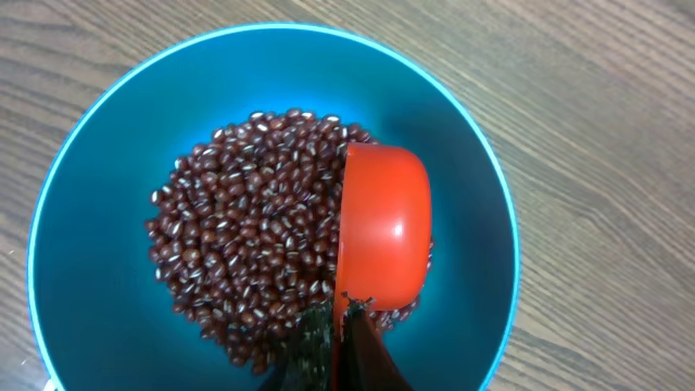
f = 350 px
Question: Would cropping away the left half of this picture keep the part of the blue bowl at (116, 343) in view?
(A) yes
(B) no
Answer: B

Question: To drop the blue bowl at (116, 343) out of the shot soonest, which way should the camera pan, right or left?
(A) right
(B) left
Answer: A

